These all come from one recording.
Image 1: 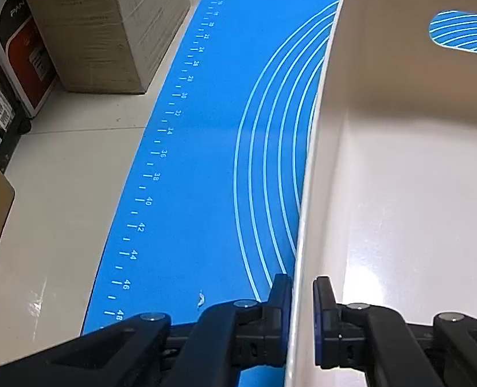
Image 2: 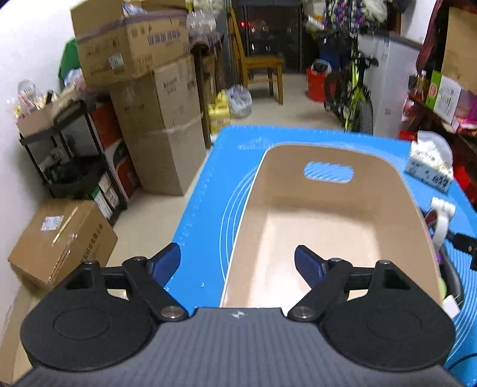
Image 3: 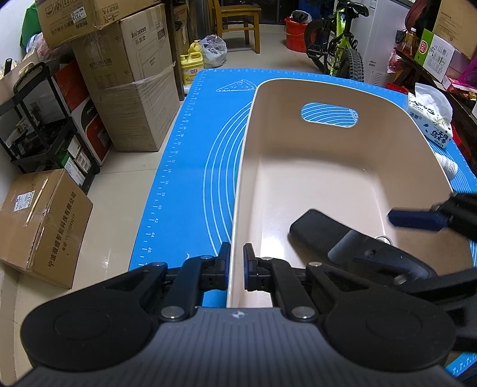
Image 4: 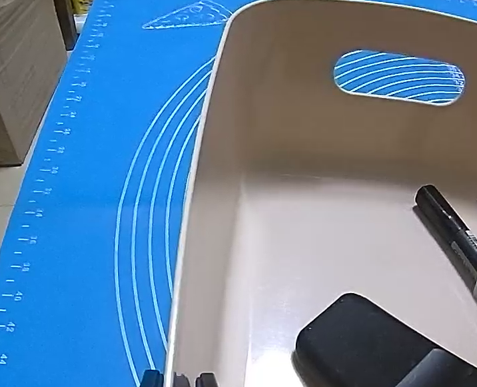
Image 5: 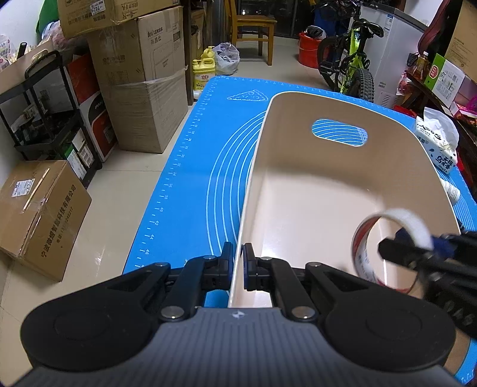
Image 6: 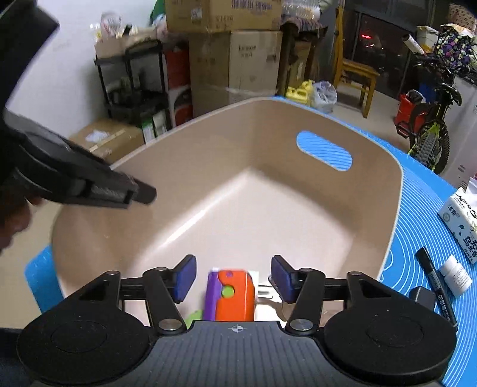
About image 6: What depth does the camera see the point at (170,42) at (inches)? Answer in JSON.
{"estimate_in": 29.5}
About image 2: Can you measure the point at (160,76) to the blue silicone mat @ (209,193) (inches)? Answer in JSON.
{"estimate_in": 23.6}
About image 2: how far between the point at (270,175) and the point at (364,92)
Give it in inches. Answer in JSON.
{"estimate_in": 35.4}
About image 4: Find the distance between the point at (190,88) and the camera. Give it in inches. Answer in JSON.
{"estimate_in": 15.1}
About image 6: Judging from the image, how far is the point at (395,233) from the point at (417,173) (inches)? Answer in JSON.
{"estimate_in": 9.0}
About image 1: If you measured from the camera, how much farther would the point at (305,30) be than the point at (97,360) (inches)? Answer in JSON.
{"estimate_in": 11.5}
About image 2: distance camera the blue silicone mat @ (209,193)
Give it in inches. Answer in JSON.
{"estimate_in": 16.3}
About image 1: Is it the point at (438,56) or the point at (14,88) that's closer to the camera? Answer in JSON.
{"estimate": "point at (438,56)"}
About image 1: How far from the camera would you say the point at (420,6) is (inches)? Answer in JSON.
{"estimate_in": 9.3}
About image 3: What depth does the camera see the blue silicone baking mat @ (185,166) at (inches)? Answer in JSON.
{"estimate_in": 12.2}
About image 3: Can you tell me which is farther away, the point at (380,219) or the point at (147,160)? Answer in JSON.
{"estimate": "point at (147,160)"}
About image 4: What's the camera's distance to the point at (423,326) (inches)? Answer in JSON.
{"estimate_in": 9.9}
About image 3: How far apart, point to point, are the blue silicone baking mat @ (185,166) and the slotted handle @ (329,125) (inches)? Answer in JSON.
{"estimate_in": 8.2}
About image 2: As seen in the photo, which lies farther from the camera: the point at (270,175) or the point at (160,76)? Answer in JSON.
{"estimate": "point at (160,76)"}
